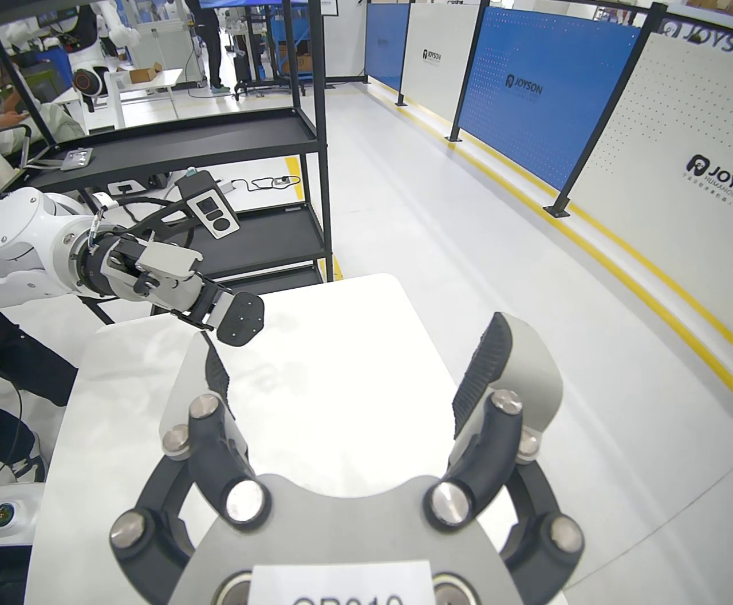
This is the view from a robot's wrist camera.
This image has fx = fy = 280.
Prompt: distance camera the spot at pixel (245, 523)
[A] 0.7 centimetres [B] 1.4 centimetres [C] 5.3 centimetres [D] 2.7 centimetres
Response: [C]

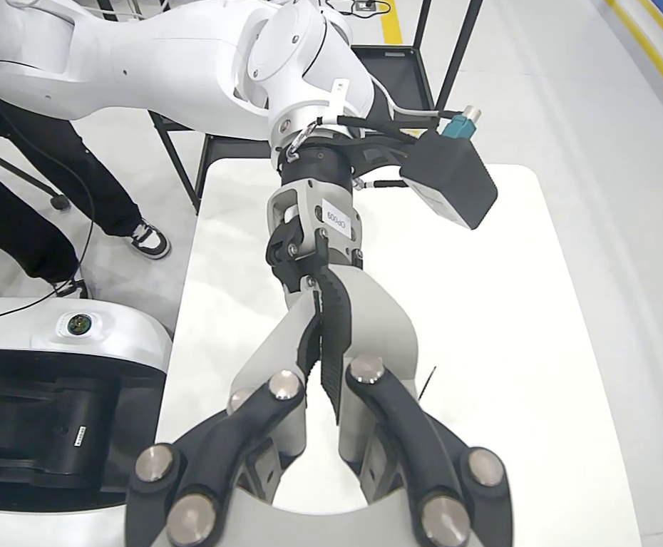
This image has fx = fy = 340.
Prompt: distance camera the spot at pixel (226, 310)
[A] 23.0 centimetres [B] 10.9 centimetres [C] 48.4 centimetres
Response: [C]

